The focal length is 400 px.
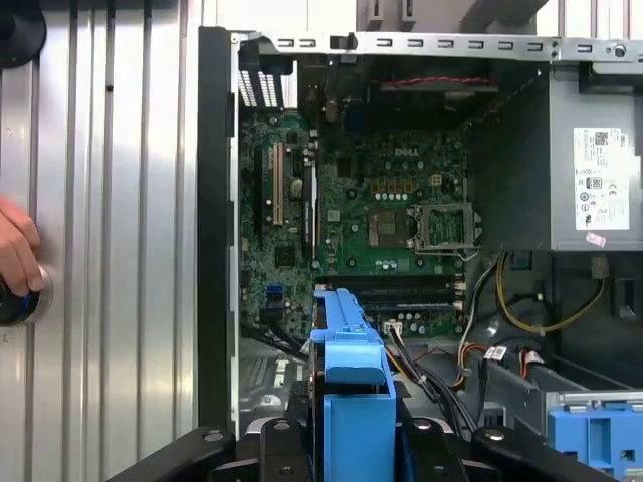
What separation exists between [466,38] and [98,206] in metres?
0.40

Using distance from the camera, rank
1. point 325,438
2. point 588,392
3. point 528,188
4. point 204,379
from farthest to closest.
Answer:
point 528,188
point 588,392
point 204,379
point 325,438

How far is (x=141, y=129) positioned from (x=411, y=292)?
347 mm

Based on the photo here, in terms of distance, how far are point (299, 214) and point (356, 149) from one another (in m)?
0.09

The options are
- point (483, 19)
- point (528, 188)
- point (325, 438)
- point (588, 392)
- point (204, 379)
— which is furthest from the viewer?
point (483, 19)

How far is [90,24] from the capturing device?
442 mm

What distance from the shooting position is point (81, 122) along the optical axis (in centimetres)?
43.9

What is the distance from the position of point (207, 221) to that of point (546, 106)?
0.27 metres

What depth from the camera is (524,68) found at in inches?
11.78

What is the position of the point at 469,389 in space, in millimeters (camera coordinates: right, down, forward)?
(152, 145, 399)

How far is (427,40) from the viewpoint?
0.914 feet

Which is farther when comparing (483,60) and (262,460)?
(483,60)

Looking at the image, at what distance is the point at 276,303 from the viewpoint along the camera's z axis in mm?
424

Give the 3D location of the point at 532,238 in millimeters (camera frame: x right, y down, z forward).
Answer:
(173, -6, 320)

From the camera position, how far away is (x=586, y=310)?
378 millimetres

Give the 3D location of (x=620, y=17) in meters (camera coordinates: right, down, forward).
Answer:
(0.358, -0.271, 0.470)

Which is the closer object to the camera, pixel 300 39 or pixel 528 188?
pixel 300 39

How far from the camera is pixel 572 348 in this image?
41.5 centimetres

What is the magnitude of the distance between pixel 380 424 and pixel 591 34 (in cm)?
55.4

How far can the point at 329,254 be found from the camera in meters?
0.43

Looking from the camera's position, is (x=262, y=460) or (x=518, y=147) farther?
(x=518, y=147)

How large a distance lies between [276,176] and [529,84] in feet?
0.80

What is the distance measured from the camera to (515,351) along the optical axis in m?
0.41
